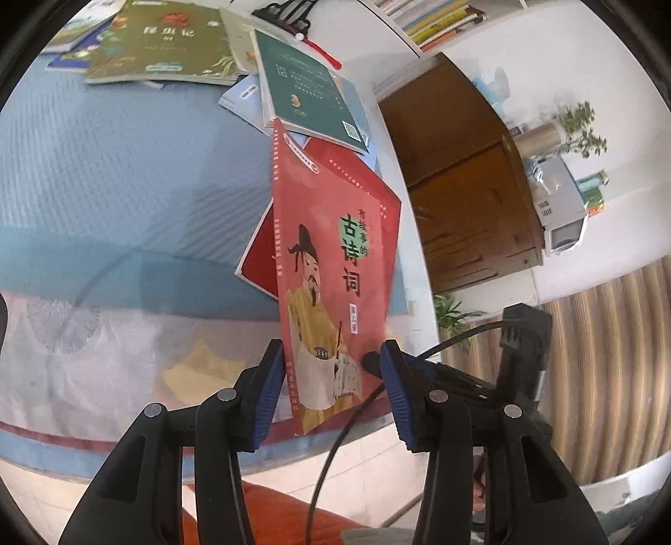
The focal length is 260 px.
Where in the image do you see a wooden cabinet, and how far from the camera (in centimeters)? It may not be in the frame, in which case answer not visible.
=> (461, 180), 47.4 cm
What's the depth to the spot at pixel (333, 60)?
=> 45.8 cm
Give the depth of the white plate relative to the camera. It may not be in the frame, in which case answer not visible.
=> not visible
